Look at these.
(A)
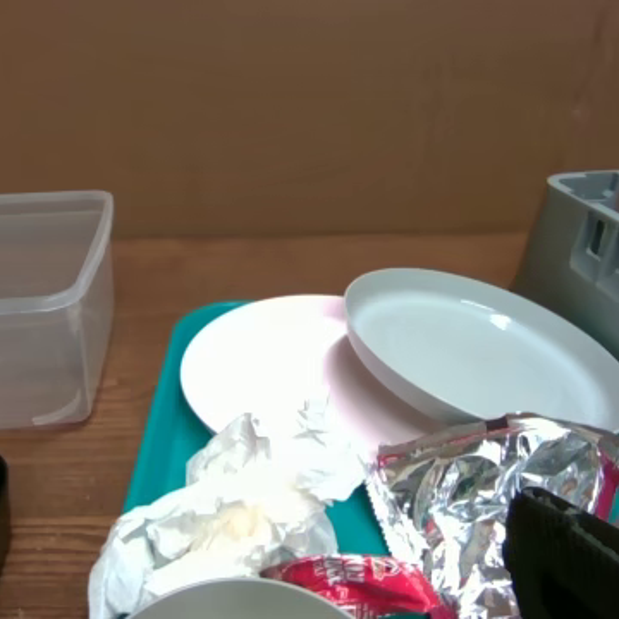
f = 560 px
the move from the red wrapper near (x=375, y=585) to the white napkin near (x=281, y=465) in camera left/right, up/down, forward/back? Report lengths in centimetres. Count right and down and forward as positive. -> -4.0, -4.9, 1.1
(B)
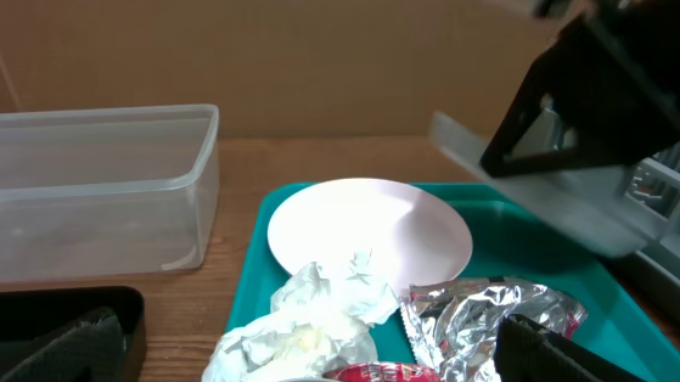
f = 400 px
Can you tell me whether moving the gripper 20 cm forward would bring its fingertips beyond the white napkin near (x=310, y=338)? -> yes
